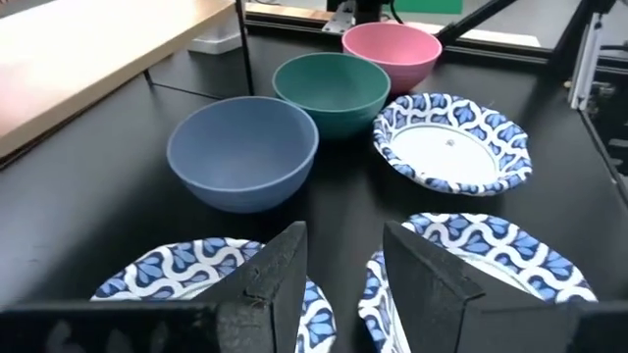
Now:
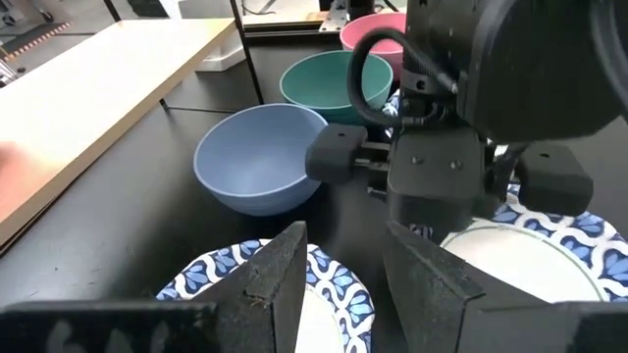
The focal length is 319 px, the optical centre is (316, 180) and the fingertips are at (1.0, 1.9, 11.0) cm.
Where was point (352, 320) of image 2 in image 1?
[311, 339]
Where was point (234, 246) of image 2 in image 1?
[196, 242]
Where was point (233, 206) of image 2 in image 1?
[204, 199]
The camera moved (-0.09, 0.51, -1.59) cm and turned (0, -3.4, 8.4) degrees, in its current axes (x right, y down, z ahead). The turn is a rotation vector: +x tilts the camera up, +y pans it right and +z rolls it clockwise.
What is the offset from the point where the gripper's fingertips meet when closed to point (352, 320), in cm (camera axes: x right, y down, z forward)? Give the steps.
In image 1: (311, 339)
Lens distortion: small
Without the rotation = (311, 339) rotated by (0, 3.4, -8.4) degrees = (353, 337)
Shift in y = 337 − 320 = 17 px
Pixels from centre = 337 − 180 = 157 px
Depth = (focal length × move down − pixels from centre × move ahead) / shift = (319 × 0.51 − 157 × (-1.59)) / 17 = (162.69 − (-249.63)) / 17 = 412.32 / 17 = 24.3 cm
Right of the camera = (x − centre x) × depth / focal length = (352 − 316) × 24.3 / 319 = 2.7 cm
Down from the camera = (y − centre y) × depth / focal length = (320 − 180) × 24.3 / 319 = 10.7 cm
Offset = (right, down, depth) − fingertips = (2.7, 10.7, 24.3) − (1.0, 1.9, 11.0) = (1.7, 8.8, 13.3) cm
Would closing now pinch that exact spot? no
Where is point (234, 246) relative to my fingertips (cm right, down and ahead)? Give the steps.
In image 1: (196, 242)
Lens distortion: small
Without the rotation = (196, 242) rotated by (0, 3.4, -8.4) degrees = (227, 256)
Shift in y = 256 − 246 = 10 px
Pixels from centre = 256 − 180 = 76 px
Depth = (focal length × move down − pixels from centre × move ahead) / shift = (319 × 0.51 − 76 × (-1.59)) / 10 = (162.69 − (-120.84)) / 10 = 283.53 / 10 = 28.4 cm
Right of the camera = (x − centre x) × depth / focal length = (234 − 316) × 28.4 / 319 = -7.3 cm
Down from the camera = (y − centre y) × depth / focal length = (246 − 180) × 28.4 / 319 = 5.9 cm
Offset = (right, down, depth) − fingertips = (-7.3, 5.9, 28.4) − (1.0, 1.9, 11.0) = (-8.3, 4.0, 17.4) cm
Would closing now pinch that exact spot? no
